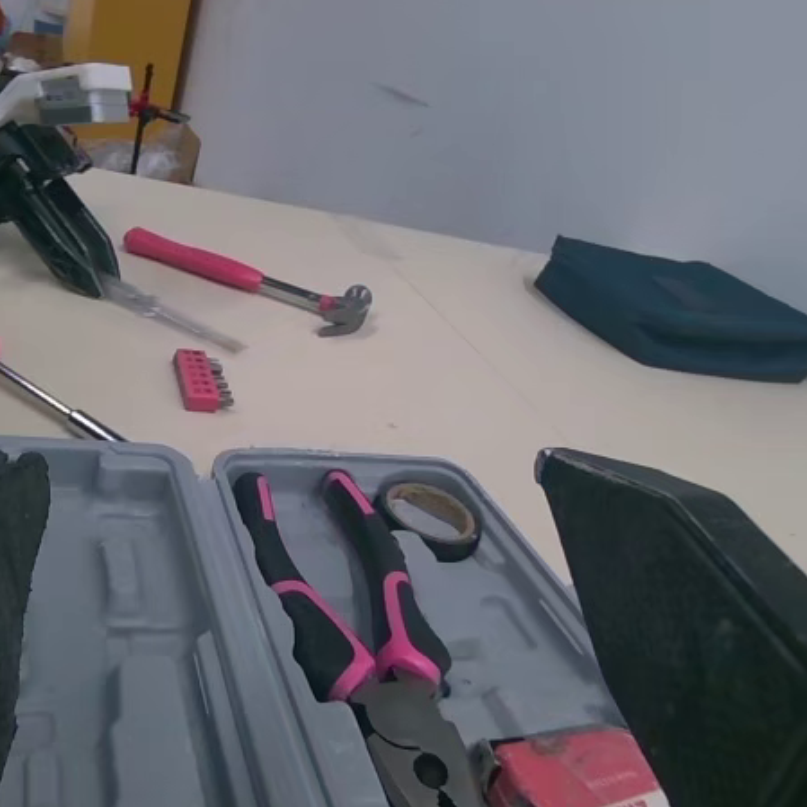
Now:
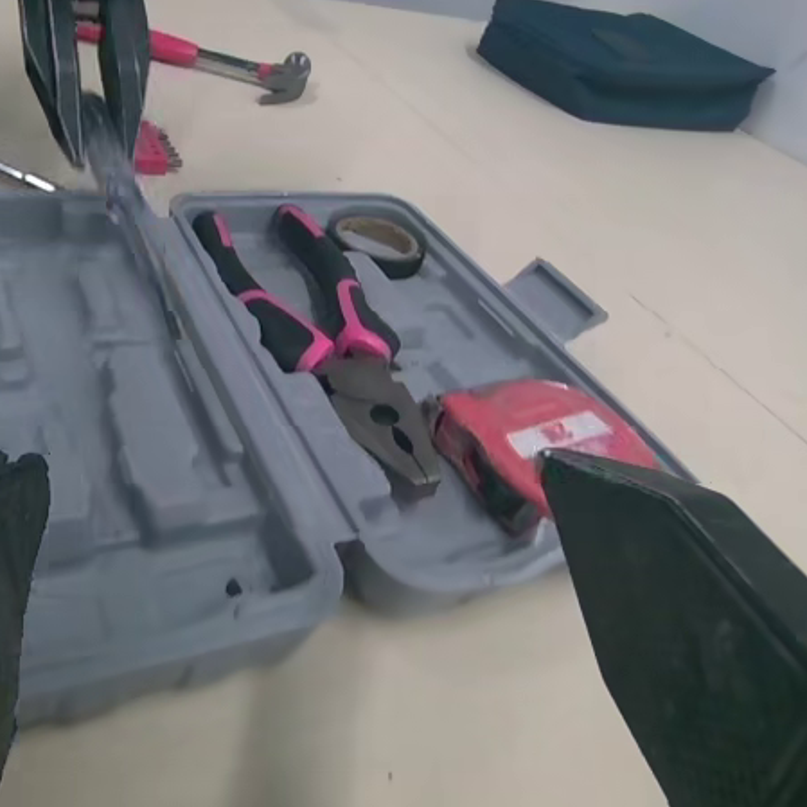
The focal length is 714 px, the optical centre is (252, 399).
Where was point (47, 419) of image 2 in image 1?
[37, 750]
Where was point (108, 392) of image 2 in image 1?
[112, 720]
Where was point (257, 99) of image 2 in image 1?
[317, 330]
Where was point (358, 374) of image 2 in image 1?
[401, 706]
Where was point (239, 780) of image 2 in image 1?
out of view
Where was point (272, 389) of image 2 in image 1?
[301, 727]
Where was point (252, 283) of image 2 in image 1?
[292, 570]
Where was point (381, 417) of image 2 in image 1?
[427, 773]
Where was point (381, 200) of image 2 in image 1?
[437, 466]
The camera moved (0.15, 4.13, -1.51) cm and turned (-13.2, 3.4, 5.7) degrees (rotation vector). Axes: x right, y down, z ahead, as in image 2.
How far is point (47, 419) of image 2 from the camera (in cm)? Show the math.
Match in image 1: (37, 750)
Lens distortion: small
With the camera's turn undone = (37, 750) rotated by (13.2, -3.4, -5.7) degrees = (36, 588)
Parallax in y = 588 − 419 = 169 px
Pixels from centre = 588 − 399 = 189 px
Depth = (focal length × move down − pixels from centre × move ahead) / parallax = (714 × 4.13 − 189 × (-1.51)) / 169 = (2948.82 − (-285.39)) / 169 = 3234.21 / 169 = 19.1 cm
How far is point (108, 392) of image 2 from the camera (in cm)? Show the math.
Match in image 1: (112, 720)
Lens distortion: small
With the camera's turn undone = (112, 720) rotated by (13.2, -3.4, -5.7) degrees = (102, 554)
Parallax in y = 554 − 392 = 162 px
Pixels from centre = 554 − 399 = 155 px
Depth = (focal length × move down − pixels from centre × move ahead) / parallax = (714 × 4.13 − 155 × (-1.51)) / 162 = (2948.82 − (-234.05)) / 162 = 3182.87 / 162 = 19.6 cm
